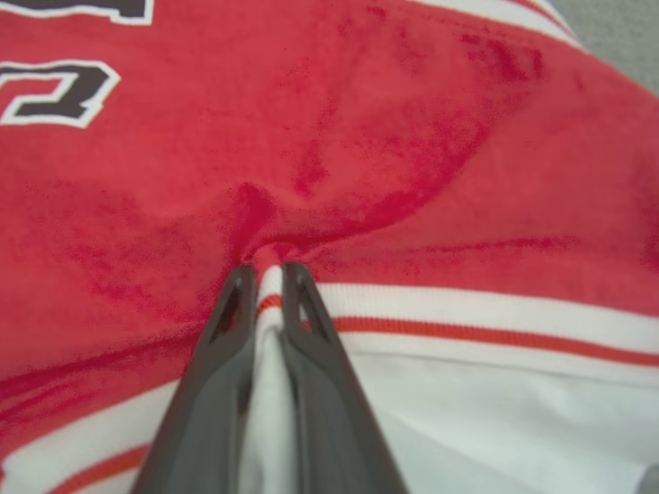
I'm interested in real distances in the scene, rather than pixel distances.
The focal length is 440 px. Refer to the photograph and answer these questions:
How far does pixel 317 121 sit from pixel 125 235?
0.056 metres

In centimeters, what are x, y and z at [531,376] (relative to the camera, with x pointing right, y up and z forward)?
(4.2, -2.7, 10.0)

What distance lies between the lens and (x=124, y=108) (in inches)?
3.98

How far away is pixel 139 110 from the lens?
10.2 centimetres

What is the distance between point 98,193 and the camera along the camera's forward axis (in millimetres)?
90

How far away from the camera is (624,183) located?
11.8 cm

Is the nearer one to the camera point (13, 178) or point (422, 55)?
point (13, 178)

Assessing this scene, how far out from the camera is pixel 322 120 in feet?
0.375

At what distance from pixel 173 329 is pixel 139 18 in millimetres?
86

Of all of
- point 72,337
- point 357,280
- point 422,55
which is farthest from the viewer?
point 422,55

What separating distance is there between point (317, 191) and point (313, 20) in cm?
5.6

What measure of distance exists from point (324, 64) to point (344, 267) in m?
0.058

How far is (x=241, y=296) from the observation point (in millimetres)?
86

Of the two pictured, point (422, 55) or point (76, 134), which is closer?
point (76, 134)

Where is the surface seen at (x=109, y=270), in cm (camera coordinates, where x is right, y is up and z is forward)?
(-4.7, -0.5, 8.8)

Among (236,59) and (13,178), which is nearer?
(13,178)

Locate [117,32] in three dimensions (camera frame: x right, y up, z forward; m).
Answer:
(-0.056, 0.058, 0.108)

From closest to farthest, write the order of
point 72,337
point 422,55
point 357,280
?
1. point 72,337
2. point 357,280
3. point 422,55

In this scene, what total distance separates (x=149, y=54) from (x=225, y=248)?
58mm

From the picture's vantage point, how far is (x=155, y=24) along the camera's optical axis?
0.370 feet

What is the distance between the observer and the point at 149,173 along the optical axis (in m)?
0.096

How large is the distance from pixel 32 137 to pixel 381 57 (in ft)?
0.303

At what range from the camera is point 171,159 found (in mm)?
100
